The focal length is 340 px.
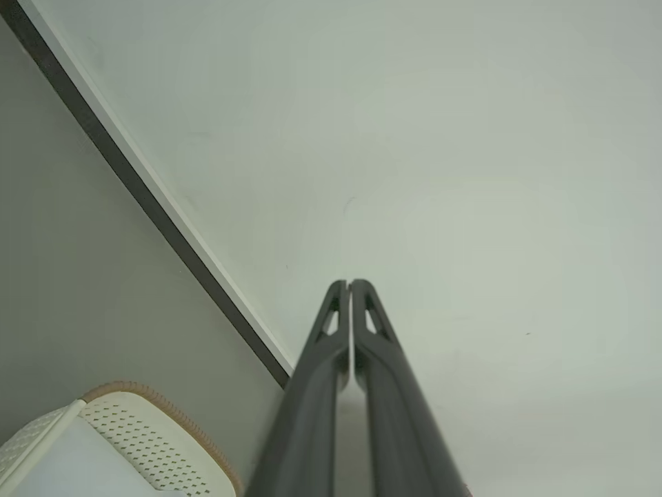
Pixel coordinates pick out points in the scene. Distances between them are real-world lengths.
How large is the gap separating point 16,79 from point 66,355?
0.430 metres

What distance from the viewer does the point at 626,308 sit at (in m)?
0.609

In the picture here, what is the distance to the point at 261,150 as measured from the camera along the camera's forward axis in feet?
1.880

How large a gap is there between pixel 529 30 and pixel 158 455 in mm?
754

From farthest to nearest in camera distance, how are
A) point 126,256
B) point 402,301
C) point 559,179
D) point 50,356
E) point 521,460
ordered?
point 521,460, point 402,301, point 126,256, point 559,179, point 50,356

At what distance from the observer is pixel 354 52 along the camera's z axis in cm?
48.5

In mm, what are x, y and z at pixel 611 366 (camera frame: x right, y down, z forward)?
(610, 257, 679)

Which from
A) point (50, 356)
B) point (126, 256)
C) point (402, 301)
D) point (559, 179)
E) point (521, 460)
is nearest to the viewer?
point (50, 356)

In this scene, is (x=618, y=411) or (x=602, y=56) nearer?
(x=602, y=56)

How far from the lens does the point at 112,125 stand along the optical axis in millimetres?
582

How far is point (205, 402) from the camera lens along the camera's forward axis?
2.074ft

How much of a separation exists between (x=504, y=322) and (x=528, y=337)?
6.9 centimetres

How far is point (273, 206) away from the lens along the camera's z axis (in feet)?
2.034

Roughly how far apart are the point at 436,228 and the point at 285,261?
0.297 m

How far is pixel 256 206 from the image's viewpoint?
625mm

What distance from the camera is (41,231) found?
0.482 metres

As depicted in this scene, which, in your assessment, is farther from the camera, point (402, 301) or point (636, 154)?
point (402, 301)

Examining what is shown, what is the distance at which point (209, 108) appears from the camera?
553 millimetres

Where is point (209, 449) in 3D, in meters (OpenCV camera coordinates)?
(-0.162, 0.270, 0.437)

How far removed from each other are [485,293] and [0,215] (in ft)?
2.556

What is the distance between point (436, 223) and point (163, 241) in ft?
1.731

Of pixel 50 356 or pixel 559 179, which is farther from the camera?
pixel 559 179

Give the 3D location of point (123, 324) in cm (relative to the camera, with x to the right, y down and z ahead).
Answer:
(-33.8, 12.4, 54.4)
